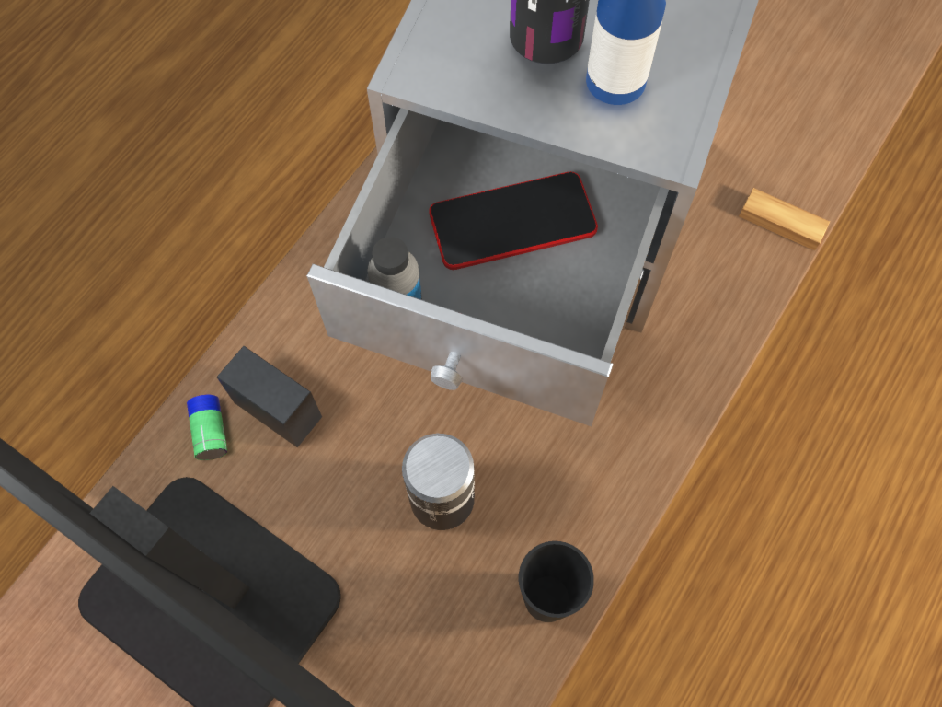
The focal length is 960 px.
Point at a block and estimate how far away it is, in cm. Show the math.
Position in the image: (784, 219)
Endpoints: (746, 202), (822, 236)
Size in pixels = sqrt((822 - 746)^2 + (236 - 202)^2) = 83 px
Actual size: about 9.3 cm
Distance from the camera = focal length * actual size / size in pixels = 960 * 9.3 / 83 = 107.6 cm
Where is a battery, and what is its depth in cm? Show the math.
Position in the image: (206, 427)
Endpoints: (202, 395), (211, 458)
Size in pixels = sqrt((211 - 202)^2 + (458 - 395)^2) = 64 px
Actual size: about 6.7 cm
Distance from the camera = focal length * actual size / size in pixels = 960 * 6.7 / 64 = 100.5 cm
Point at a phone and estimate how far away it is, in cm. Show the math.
Position in the image: (512, 220)
Endpoints: (436, 238), (588, 201)
Size in pixels = sqrt((588 - 436)^2 + (238 - 201)^2) = 156 px
Actual size: about 15.3 cm
Distance from the camera = focal length * actual size / size in pixels = 960 * 15.3 / 156 = 94.2 cm
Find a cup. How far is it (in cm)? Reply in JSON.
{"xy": [555, 581], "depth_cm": 95.4}
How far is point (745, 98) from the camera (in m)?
1.182
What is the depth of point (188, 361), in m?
1.892
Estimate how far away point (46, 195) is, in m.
2.041
